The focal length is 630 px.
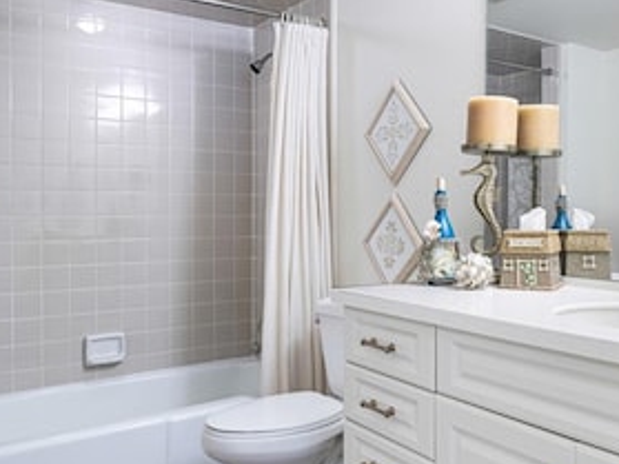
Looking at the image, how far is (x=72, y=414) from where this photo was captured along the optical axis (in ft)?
10.2

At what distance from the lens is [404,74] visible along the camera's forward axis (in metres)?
2.42

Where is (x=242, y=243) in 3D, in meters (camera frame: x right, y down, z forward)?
(-0.34, 0.06, 3.58)

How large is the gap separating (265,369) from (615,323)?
1.61 metres

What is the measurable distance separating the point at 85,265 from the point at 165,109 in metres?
0.86

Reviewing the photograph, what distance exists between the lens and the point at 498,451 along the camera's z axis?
1.21 meters

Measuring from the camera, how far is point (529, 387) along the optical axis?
115 centimetres

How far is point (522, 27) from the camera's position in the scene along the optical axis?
1.89m

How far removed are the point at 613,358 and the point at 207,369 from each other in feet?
8.78

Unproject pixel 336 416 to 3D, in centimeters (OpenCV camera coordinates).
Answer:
(11, 65, 225)

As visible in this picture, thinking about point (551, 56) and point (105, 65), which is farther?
point (105, 65)

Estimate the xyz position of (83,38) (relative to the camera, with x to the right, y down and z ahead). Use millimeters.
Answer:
(-1040, -915, 3149)

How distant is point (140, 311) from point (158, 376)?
0.33 metres

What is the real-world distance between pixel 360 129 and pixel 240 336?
57.0 inches

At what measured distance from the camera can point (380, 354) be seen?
157 centimetres

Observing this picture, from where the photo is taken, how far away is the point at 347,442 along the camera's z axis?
1.71 metres

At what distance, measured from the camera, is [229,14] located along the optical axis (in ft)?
11.1

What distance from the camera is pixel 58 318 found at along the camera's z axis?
3.15 meters

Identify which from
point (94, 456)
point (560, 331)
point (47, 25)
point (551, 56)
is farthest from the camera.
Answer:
point (47, 25)

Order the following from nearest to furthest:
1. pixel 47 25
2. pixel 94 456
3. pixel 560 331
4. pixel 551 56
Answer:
pixel 560 331 < pixel 551 56 < pixel 94 456 < pixel 47 25

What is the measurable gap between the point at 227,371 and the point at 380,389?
2.00 metres

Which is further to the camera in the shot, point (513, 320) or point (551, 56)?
point (551, 56)

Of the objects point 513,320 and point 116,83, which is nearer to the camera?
point 513,320
